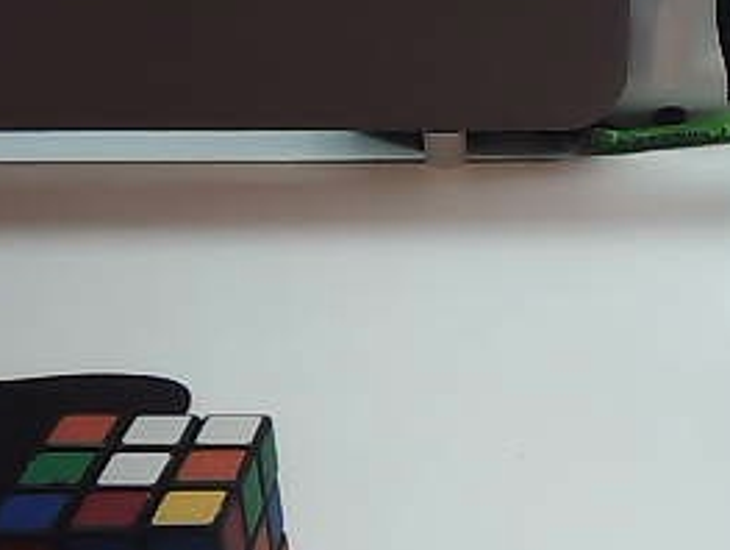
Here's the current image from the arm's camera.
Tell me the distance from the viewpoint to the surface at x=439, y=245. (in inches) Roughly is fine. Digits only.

24

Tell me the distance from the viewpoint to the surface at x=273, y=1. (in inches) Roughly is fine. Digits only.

27

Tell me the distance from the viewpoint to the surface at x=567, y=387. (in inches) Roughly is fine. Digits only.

19

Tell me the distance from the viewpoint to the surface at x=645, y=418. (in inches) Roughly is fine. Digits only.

18

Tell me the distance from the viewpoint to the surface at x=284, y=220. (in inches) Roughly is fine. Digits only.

26

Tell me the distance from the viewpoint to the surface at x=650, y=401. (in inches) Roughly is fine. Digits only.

18

